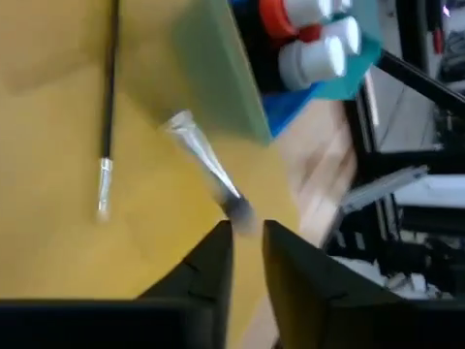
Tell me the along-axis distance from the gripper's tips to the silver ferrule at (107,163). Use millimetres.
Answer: 80 mm
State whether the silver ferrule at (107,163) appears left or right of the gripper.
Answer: left
